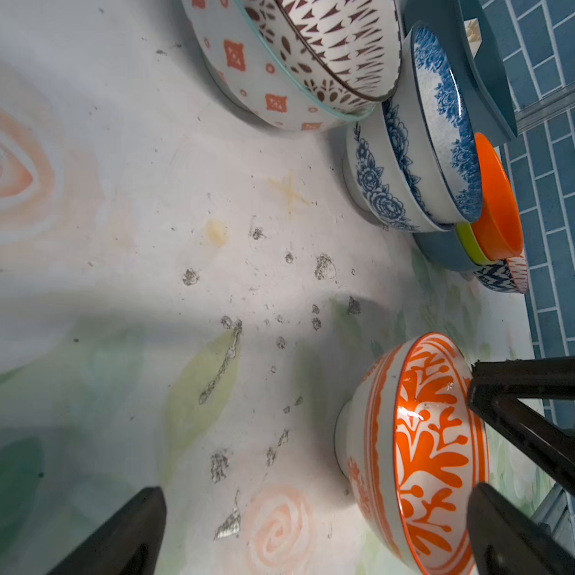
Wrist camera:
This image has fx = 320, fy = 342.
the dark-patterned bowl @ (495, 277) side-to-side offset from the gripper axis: 21 centimeters to the right
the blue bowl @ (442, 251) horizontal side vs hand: Right
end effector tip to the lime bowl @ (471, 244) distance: 25 centimeters
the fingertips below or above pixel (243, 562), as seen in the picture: Above
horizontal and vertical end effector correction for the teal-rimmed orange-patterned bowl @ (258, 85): 2 centimeters to the left, then 11 centimeters up
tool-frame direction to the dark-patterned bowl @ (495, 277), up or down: Down
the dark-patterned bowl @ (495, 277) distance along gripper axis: 28 centimeters
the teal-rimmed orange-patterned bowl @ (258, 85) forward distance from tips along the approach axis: 10 centimeters
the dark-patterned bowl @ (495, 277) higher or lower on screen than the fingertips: Higher
